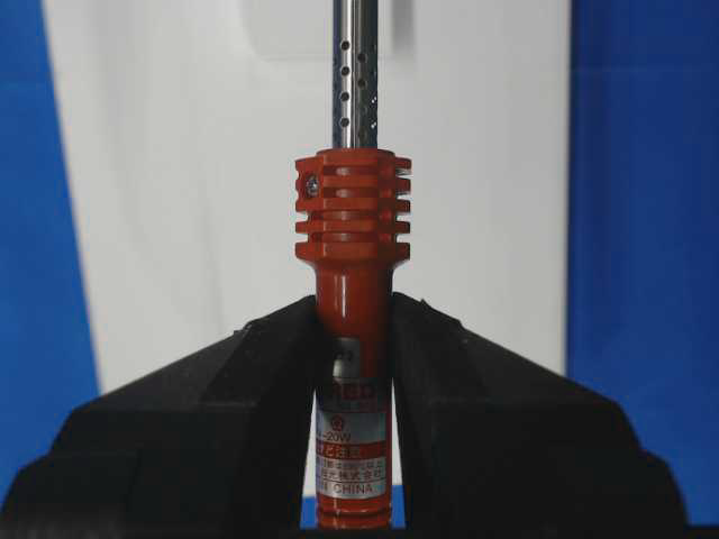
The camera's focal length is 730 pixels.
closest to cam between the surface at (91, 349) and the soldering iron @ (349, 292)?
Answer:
The soldering iron @ (349, 292) is in front.
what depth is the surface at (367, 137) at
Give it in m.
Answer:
The camera is 0.152 metres from the surface at (367, 137).
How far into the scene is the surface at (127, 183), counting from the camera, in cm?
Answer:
Depth: 32.6 centimetres.
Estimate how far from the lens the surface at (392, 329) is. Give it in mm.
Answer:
I'd estimate 147 millimetres.
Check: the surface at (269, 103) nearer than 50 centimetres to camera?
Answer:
yes
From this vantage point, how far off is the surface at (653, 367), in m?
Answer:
I'd estimate 0.394 metres.
